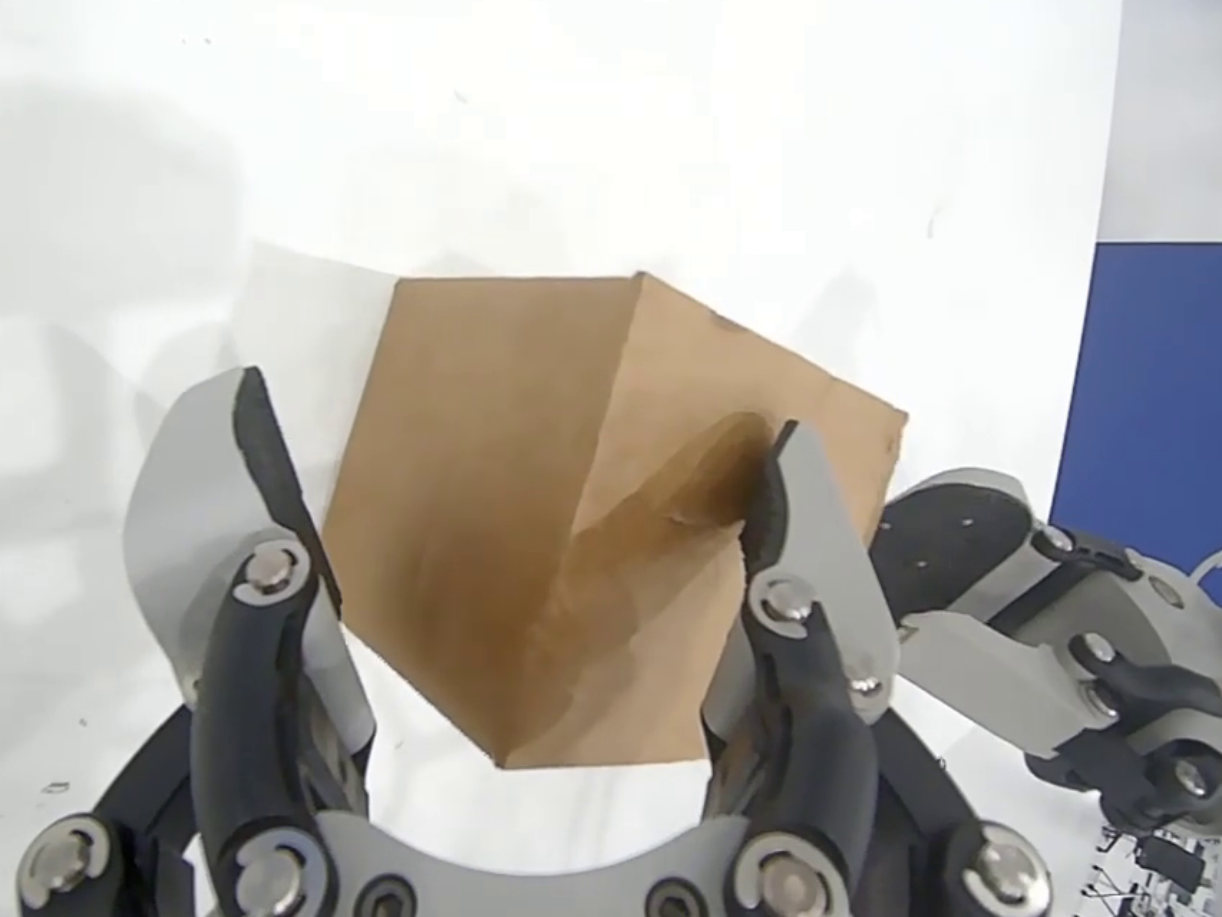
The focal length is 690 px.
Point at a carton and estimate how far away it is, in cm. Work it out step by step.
Location: (522, 521)
Edges: (460, 730), (690, 297)
Size in the image = sqrt((690 - 460)^2 + (730 - 297)^2) = 490 px
Real size ≈ 8.0 cm
Distance = focal length * real size / size in the image = 690 * 8.0 / 490 = 11.3 cm
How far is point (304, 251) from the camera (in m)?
0.151
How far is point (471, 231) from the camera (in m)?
0.176
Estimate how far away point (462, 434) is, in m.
0.132
